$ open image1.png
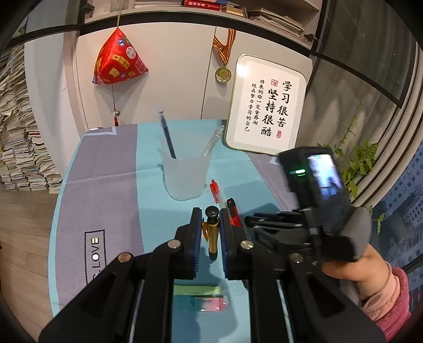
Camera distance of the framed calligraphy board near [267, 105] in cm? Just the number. 35.4
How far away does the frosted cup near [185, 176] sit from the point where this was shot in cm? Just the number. 22.7
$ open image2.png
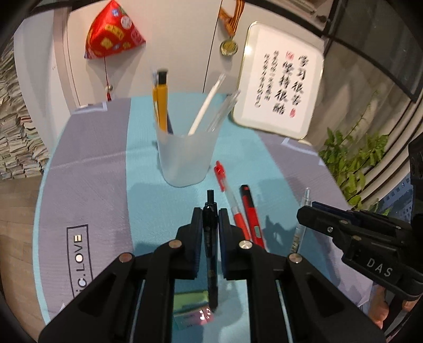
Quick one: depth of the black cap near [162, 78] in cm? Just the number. 11.3
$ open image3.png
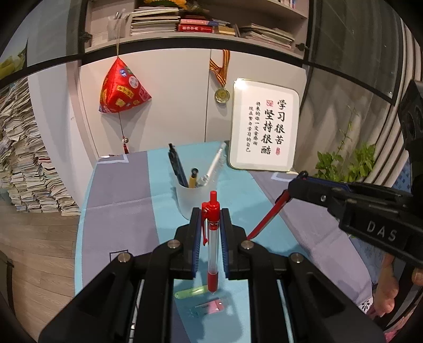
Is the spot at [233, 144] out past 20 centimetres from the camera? yes
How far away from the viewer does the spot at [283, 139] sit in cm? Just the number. 41.1
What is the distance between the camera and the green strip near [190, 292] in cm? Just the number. 19.1
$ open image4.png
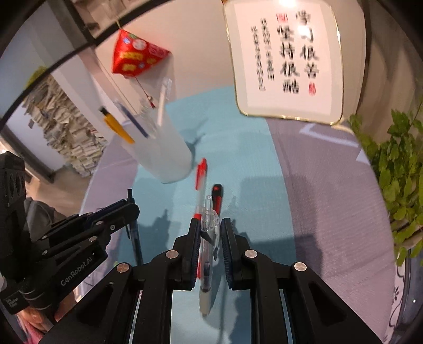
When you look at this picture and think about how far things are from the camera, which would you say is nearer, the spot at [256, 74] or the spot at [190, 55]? spot at [256, 74]
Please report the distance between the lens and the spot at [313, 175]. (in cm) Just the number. 18.4
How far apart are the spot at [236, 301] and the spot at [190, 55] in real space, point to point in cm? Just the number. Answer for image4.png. 65.6
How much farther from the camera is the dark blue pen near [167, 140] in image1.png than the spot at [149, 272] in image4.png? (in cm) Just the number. 16.3
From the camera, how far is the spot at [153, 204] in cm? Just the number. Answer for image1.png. 25.4
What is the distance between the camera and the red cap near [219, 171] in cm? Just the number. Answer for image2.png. 24.2
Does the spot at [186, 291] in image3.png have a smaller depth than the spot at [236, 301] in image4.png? no
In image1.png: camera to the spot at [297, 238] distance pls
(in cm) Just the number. 11.9
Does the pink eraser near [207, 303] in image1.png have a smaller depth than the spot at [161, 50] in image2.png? yes
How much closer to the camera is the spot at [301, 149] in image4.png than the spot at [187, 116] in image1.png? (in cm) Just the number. 45.8
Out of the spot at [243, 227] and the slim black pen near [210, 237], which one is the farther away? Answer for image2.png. spot at [243, 227]
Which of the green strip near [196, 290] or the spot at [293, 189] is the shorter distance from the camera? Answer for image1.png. spot at [293, 189]
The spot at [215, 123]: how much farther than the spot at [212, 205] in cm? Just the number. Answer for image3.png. 59.4
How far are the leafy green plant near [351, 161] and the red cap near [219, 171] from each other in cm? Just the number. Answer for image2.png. 63.3
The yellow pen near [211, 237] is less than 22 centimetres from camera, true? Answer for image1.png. yes
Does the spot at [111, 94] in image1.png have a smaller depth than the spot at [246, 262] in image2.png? no
